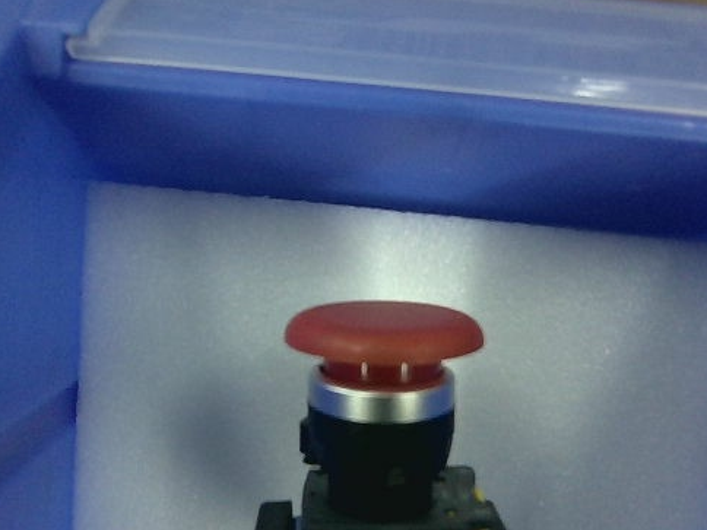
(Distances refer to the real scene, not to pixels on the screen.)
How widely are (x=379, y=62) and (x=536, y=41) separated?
0.034 metres

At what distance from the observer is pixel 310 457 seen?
0.141 metres

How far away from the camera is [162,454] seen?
180 millimetres

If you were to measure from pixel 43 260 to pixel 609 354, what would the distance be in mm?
141

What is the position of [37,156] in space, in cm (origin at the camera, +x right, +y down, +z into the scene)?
(-6.5, -2.2, 13.9)

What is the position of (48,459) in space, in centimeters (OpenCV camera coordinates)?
(-7.4, 4.7, 16.1)

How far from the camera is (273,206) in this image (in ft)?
0.573

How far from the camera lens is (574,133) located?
5.42 inches

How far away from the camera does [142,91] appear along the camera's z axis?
13.5cm

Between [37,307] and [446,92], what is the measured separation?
0.321ft

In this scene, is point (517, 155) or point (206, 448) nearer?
point (517, 155)

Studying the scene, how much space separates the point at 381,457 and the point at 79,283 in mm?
90

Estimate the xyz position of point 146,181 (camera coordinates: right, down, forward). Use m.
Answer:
(-0.052, -0.021, 0.171)

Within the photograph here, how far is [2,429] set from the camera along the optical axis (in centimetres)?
13.6

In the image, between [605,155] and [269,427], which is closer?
[605,155]

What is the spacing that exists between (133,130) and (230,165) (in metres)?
0.023

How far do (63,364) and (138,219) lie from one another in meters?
0.041

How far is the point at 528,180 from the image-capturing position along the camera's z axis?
158 mm

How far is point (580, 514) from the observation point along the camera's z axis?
0.600ft

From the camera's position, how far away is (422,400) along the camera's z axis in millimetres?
132

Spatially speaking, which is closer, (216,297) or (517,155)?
(517,155)
